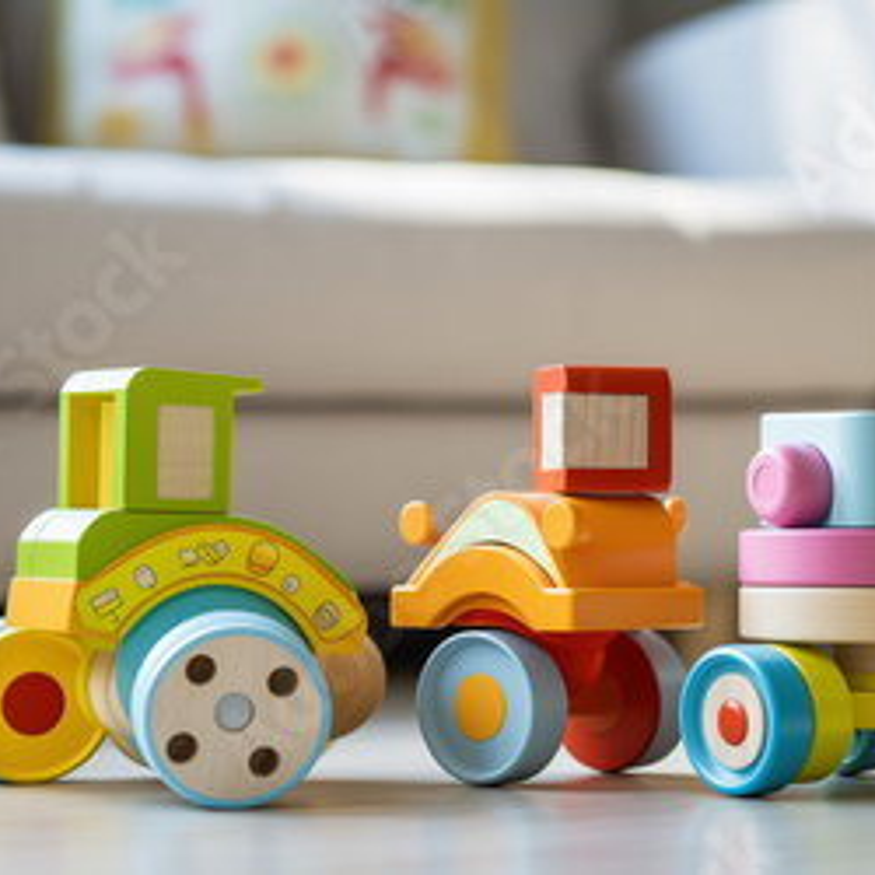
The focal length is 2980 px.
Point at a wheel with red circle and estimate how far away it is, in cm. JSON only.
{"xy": [12, 701], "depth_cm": 91.3}
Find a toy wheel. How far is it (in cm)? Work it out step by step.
Pixel: (229, 708)
Edges: (145, 659), (316, 757)
Size in pixels = sqrt((316 - 145)**2 + (757 - 659)**2) = 197 px
True size ~ 5.6 cm
Distance from the camera = focal length * true size / size in pixels = 2980 * 5.6 / 197 = 84.7 cm
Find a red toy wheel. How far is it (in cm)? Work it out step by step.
Pixel: (628, 705)
Edges: (596, 768), (663, 642)
Size in pixels = sqrt((663 - 596)**2 + (768 - 642)**2) = 143 px
True size ~ 4.5 cm
Distance from the camera = focal length * true size / size in pixels = 2980 * 4.5 / 143 = 93.8 cm
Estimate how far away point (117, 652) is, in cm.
88.7
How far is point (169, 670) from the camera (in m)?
0.833
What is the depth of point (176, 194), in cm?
118.6
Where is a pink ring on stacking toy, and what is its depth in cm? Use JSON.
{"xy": [862, 558], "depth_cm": 88.6}
